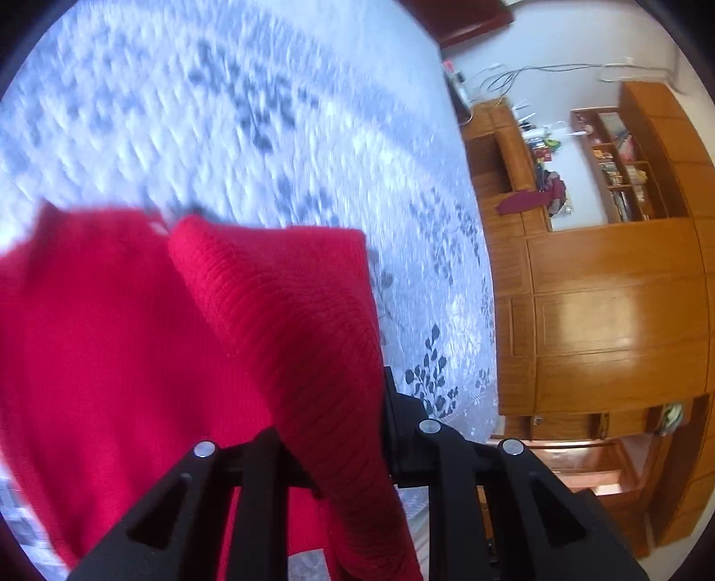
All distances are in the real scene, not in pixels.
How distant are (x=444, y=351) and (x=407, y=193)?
25.9cm

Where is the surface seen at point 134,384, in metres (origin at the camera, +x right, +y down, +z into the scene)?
(-0.111, 0.041, 0.099)

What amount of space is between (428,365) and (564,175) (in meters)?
2.33

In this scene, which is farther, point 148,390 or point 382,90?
point 382,90

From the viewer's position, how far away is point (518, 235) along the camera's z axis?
1.38 m

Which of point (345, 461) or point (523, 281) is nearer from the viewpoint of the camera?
point (345, 461)

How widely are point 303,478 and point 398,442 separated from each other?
30 millimetres

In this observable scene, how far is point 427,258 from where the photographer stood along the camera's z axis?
1.364ft

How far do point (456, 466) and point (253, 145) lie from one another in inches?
10.17

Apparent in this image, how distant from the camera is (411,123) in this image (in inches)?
18.72

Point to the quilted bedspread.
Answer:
[233, 116]

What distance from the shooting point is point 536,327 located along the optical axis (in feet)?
4.25

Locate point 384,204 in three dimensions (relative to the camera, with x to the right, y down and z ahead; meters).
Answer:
(0.037, -0.130, 0.345)

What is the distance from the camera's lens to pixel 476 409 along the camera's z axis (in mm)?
516

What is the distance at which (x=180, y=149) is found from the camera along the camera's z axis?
0.15 m

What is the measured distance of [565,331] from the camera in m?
1.19

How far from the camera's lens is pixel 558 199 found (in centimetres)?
123.3

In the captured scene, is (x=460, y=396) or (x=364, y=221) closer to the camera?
(x=364, y=221)

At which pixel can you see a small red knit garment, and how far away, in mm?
[134, 340], 104 mm
